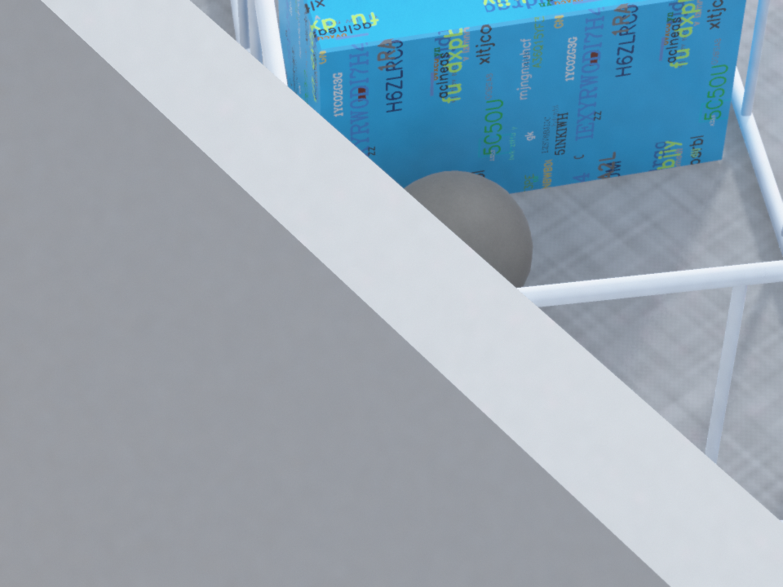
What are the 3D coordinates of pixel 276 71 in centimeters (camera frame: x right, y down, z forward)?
(-2.8, -5.3, 56.9)

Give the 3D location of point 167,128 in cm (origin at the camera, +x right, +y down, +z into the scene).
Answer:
(-3.7, -2.7, 39.7)

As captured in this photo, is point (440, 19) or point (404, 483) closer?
point (404, 483)

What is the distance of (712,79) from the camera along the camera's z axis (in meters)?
0.671

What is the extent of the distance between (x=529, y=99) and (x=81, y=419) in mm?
198

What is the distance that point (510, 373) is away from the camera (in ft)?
1.178

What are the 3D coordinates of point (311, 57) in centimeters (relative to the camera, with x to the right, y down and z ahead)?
(-2.2, -6.4, 64.6)

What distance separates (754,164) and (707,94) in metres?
0.029

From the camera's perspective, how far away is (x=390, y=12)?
640 mm

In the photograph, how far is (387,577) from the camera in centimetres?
41.8

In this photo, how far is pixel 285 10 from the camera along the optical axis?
27.10 inches

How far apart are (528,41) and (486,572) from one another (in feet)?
0.937

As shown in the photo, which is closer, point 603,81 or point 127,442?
point 127,442

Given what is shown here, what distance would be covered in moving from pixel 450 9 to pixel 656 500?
1.038 ft

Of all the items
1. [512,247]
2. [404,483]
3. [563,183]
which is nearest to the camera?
[404,483]

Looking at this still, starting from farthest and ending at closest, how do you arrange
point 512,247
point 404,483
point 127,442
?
point 512,247 → point 127,442 → point 404,483

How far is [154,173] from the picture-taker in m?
0.411

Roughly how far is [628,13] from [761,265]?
0.137m

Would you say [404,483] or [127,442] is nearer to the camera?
[404,483]

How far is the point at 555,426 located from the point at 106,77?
107mm

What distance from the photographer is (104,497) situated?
529 millimetres

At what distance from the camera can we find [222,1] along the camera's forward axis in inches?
29.27

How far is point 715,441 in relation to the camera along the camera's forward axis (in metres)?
0.573
